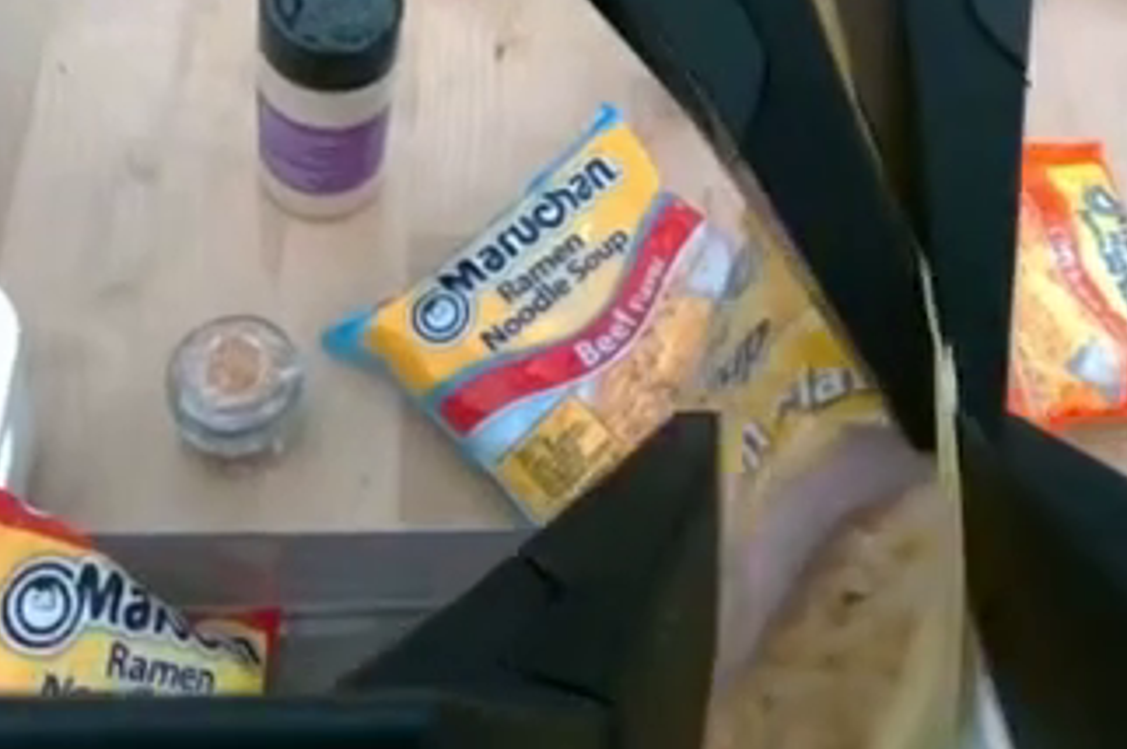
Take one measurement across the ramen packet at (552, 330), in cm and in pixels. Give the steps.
Real size ≈ 12.2 cm
Edge pixels: (442, 424), (695, 209)
Size in pixels = √((695 - 442)² + (424 - 209)²) = 332 px
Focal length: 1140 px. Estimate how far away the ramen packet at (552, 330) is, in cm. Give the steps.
Distance = focal length × real size / size in pixels = 1140 × 12.2 / 332 = 41.9 cm
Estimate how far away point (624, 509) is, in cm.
8.2
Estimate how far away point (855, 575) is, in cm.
11.5
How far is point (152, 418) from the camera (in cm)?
38.8
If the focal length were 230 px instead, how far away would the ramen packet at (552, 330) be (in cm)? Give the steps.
Distance = focal length × real size / size in pixels = 230 × 12.2 / 332 = 8.5 cm
